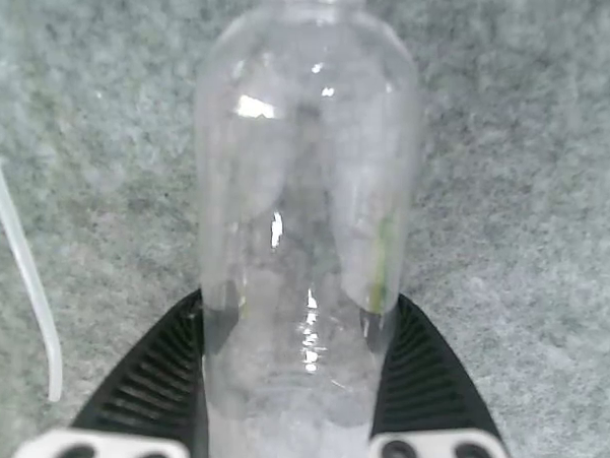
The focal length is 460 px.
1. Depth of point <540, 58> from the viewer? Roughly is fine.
10 cm or so.
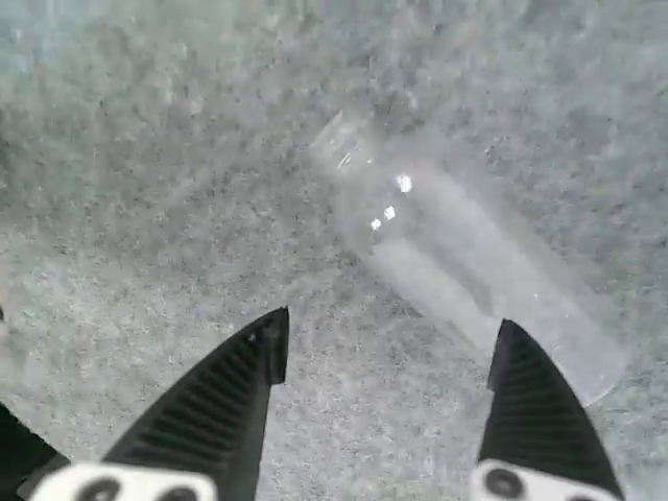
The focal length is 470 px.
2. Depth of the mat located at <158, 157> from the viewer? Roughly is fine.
16 cm or so.
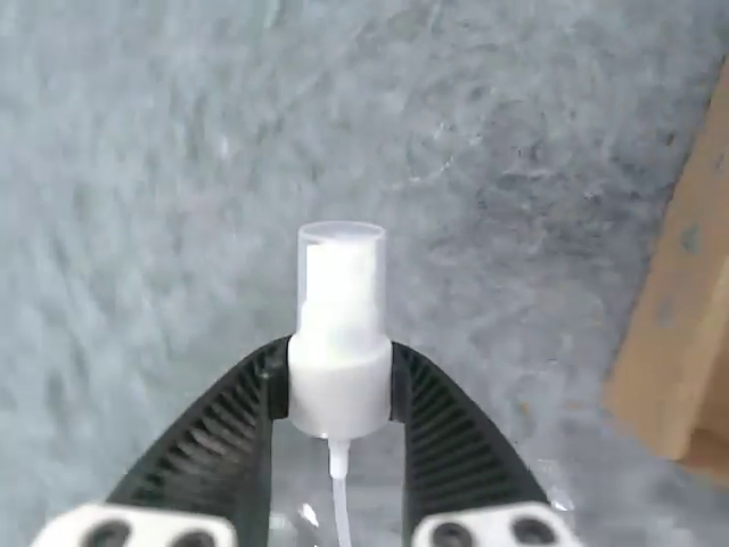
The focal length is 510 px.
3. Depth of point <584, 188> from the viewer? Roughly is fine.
18 cm or so.
